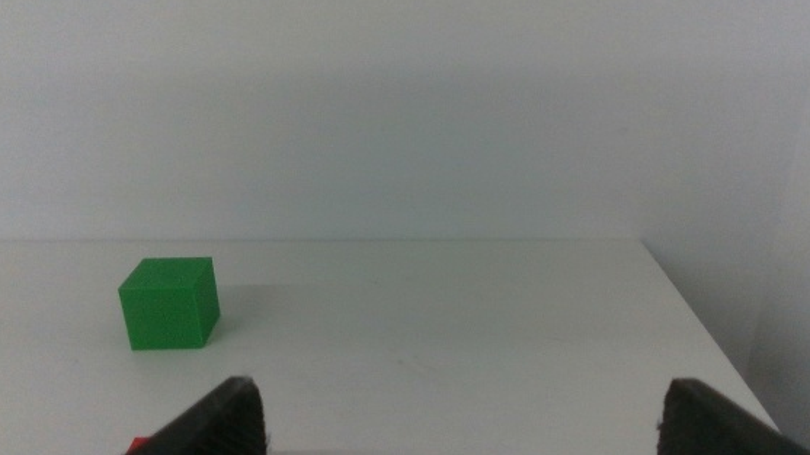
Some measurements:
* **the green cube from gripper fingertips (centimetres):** 39.1
